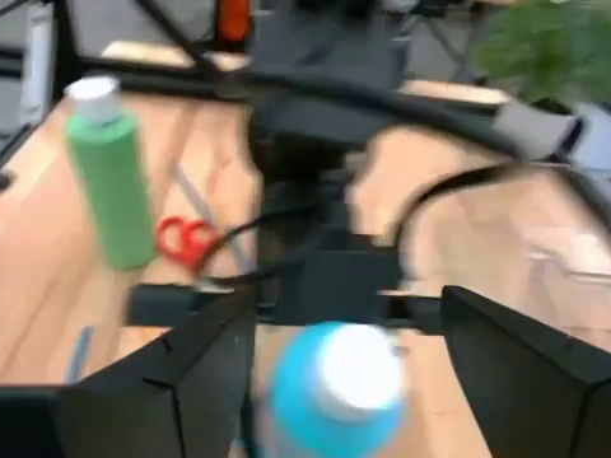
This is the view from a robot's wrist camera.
<question>Identify whichever of pixel column 369, row 50 and pixel column 135, row 374 lies farther from the camera.
A) pixel column 369, row 50
B) pixel column 135, row 374</question>
<answer>A</answer>
<question>I'm checking: pixel column 409, row 191 further than 80 centimetres from the camera?
A) No
B) Yes</question>
<answer>A</answer>
<question>Pixel column 33, row 99 is it farther from camera than pixel column 201, row 85?
A) No
B) Yes</question>
<answer>A</answer>
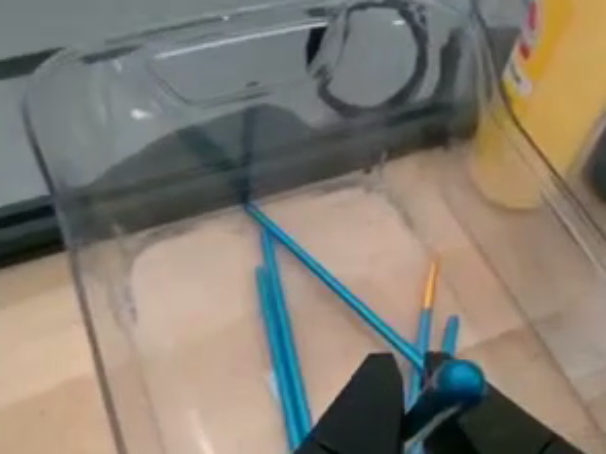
<question>I'm checking: pixel column 114, row 214 further than 53 centimetres from the camera?
A) No
B) Yes</question>
<answer>A</answer>
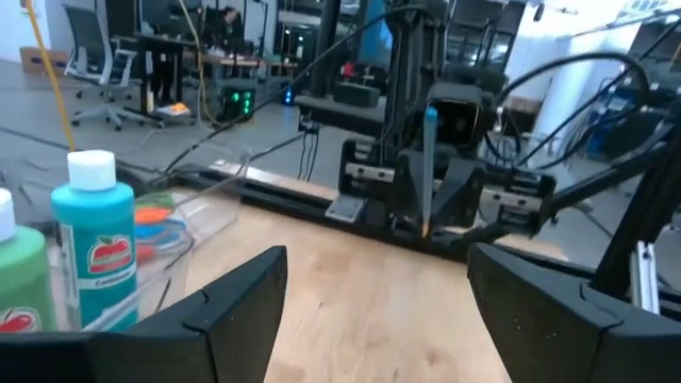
<question>I'm checking: pixel column 404, row 277 further than 100 centimetres from the camera?
A) No
B) Yes</question>
<answer>A</answer>
